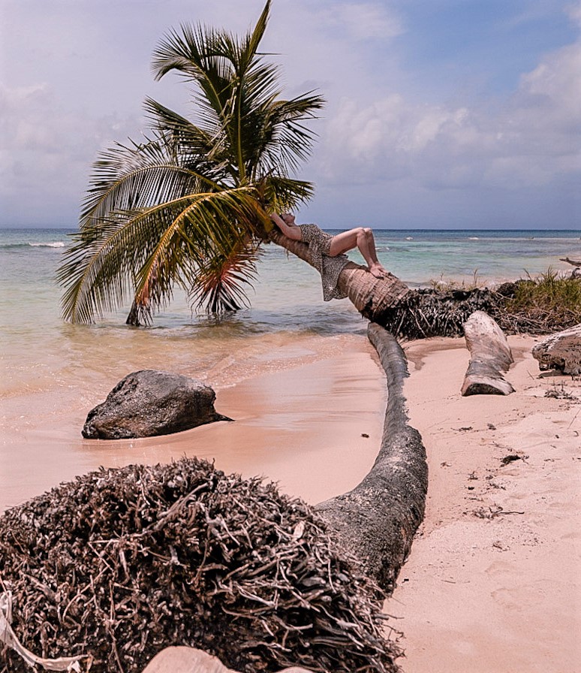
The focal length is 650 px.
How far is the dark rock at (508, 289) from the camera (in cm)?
1037.5
